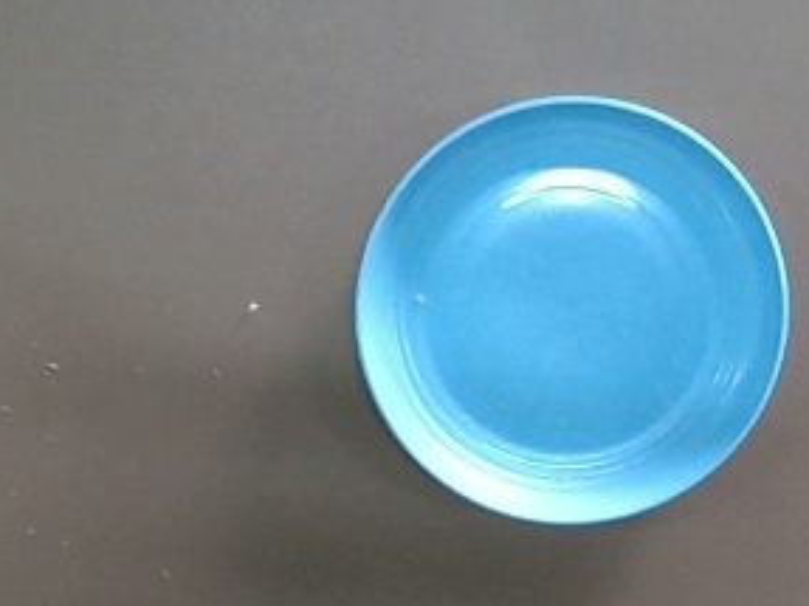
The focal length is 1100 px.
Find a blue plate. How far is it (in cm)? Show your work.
Pixel: (573, 288)
Edge pixels: (420, 462), (725, 158)
Size in pixels = √((725 - 420)² + (462 - 158)²) = 431 px
Real size ≈ 19.8 cm
Distance = focal length × real size / size in pixels = 1100 × 19.8 / 431 = 50.5 cm
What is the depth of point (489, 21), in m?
0.506
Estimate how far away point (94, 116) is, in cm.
51.5
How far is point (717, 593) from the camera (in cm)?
54.8
